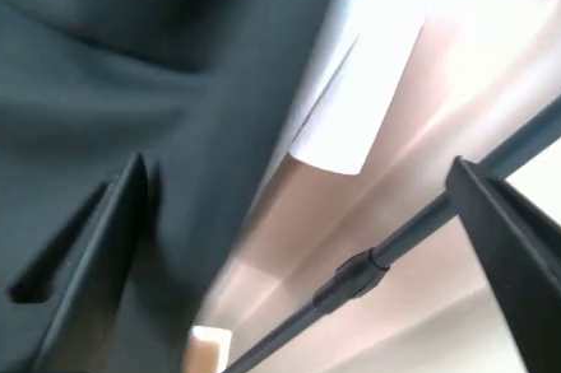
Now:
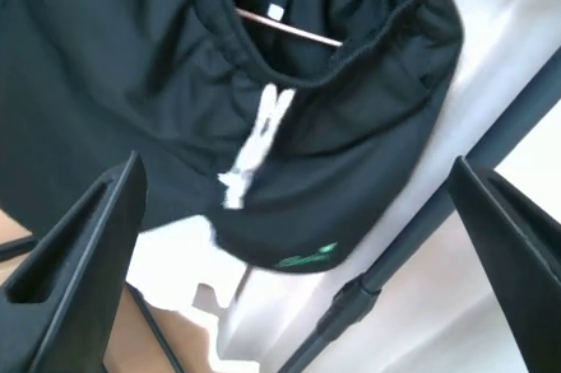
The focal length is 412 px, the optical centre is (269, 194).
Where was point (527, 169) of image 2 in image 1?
[550, 164]
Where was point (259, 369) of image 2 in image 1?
[231, 338]
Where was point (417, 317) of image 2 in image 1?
[405, 303]
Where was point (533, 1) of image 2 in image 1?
out of view
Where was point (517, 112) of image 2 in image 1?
out of view
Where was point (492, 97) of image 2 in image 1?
[524, 86]
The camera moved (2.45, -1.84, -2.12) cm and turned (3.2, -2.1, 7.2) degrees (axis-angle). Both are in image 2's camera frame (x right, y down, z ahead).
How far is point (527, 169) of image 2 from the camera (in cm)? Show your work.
In image 1: (550, 164)
Lens distortion: small
Without the rotation = (550, 164) rotated by (-3.2, 2.1, -7.2) degrees = (566, 150)
Disparity in x = 566 - 527 = 39 px
Pixels from centre = 566 - 269 = 297 px
Depth = (focal length * move right - pixels from centre * move ahead) / disparity = (412 * 2.45 - 297 * (-2.12)) / 39 = (1009.4 - (-629.64)) / 39 = 1639.04 / 39 = 42.0 cm
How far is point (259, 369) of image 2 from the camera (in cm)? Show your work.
In image 1: (231, 338)
Lens distortion: small
Without the rotation = (231, 338) rotated by (-3.2, 2.1, -7.2) degrees = (266, 367)
Disparity in x = 266 - 259 = 7 px, too small to triangulate
Estimated depth ≈ 112.6 cm
